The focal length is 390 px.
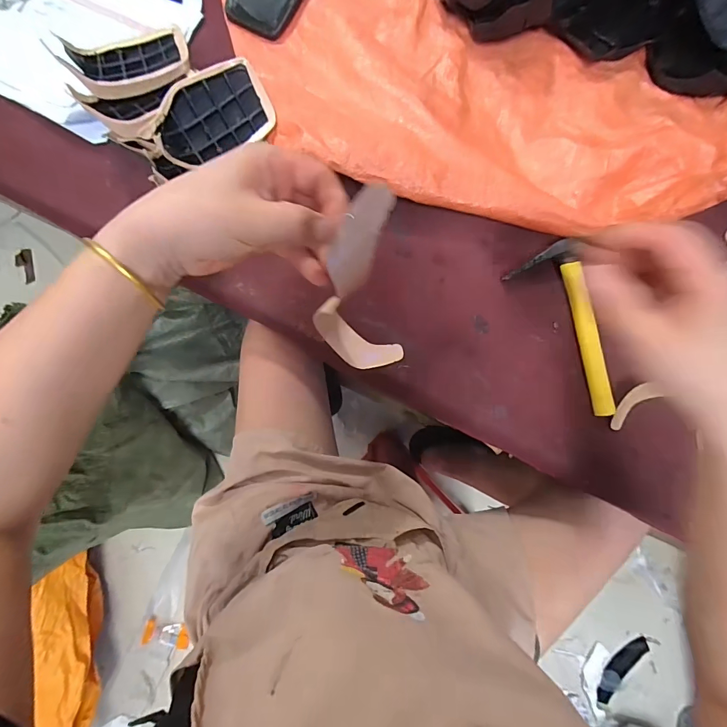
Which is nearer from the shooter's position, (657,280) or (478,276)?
(657,280)

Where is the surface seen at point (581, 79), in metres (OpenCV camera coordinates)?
(0.259, -0.338, 0.460)

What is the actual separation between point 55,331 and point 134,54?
0.398m

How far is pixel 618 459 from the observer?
433mm

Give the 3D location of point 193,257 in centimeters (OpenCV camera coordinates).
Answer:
(-10.3, -6.4, 23.3)

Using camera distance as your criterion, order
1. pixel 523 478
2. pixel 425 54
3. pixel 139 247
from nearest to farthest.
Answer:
pixel 139 247 < pixel 425 54 < pixel 523 478

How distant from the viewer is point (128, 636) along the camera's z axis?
1.038 m

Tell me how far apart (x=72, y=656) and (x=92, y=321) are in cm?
106.8

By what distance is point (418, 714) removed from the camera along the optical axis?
0.181 metres

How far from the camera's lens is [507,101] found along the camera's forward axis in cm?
45.9

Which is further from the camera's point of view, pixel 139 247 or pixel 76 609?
pixel 76 609

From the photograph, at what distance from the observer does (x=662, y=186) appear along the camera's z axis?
1.388ft

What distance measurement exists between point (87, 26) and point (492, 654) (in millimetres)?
750

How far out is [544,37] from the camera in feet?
1.525

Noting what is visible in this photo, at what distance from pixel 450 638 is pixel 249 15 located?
0.642 metres

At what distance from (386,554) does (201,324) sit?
2.075 ft

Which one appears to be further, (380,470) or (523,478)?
(523,478)

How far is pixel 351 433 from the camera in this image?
1.129 meters

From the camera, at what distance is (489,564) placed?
460 millimetres

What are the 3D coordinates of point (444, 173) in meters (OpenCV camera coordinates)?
(0.086, -0.202, 0.410)

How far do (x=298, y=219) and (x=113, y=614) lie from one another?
130.2 centimetres

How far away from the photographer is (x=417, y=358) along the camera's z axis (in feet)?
1.424

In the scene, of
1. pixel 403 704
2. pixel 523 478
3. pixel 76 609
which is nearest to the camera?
pixel 403 704
